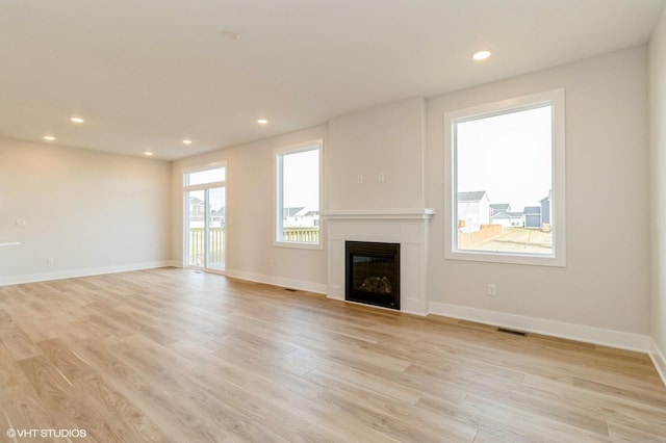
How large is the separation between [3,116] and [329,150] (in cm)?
475

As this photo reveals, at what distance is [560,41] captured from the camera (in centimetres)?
270

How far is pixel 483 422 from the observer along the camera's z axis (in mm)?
1818

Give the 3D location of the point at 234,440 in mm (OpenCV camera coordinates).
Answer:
(-526, 1171, 1662)

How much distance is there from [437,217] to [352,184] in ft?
4.32

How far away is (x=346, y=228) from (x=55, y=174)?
6061 millimetres

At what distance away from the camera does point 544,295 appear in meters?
3.21

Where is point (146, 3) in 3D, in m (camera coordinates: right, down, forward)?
(-1.32, -1.54, 2.20)

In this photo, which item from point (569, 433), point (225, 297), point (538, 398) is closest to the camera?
point (569, 433)

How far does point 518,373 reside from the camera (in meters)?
2.38

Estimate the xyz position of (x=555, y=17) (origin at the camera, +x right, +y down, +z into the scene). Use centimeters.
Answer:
(170, -157, 238)

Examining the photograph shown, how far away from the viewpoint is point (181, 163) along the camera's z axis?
25.5 ft

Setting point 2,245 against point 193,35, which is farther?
point 2,245

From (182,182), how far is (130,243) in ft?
6.12

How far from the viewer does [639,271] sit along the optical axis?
2799 millimetres

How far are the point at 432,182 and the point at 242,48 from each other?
8.50ft

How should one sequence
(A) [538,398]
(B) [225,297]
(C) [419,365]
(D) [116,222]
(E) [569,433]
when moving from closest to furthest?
(E) [569,433] → (A) [538,398] → (C) [419,365] → (B) [225,297] → (D) [116,222]

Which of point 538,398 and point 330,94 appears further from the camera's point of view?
point 330,94

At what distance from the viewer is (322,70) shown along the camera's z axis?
321cm

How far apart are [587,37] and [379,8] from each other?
6.17 feet

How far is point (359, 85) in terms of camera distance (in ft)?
11.8

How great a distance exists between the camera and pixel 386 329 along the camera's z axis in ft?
11.0

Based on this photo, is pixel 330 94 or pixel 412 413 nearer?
pixel 412 413
